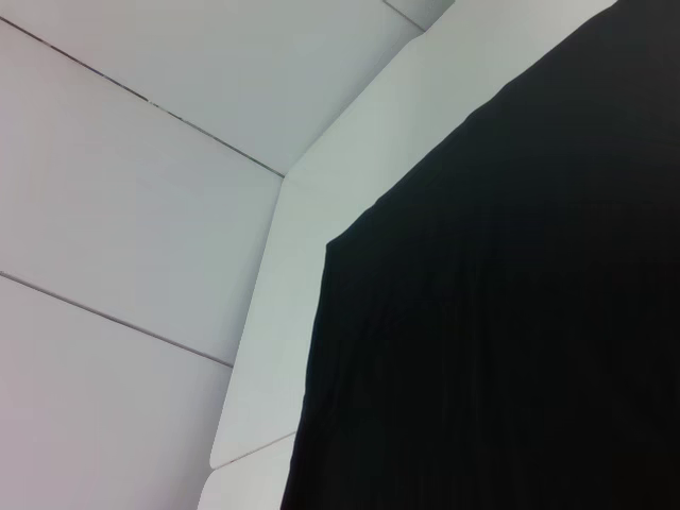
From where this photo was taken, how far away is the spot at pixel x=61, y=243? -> 100.6 cm
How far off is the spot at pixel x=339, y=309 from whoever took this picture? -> 78.5 cm
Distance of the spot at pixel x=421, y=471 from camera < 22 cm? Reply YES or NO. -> NO
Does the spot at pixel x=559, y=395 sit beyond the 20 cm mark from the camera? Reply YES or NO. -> YES
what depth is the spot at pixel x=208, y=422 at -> 103.5 cm
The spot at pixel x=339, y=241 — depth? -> 88.9 cm
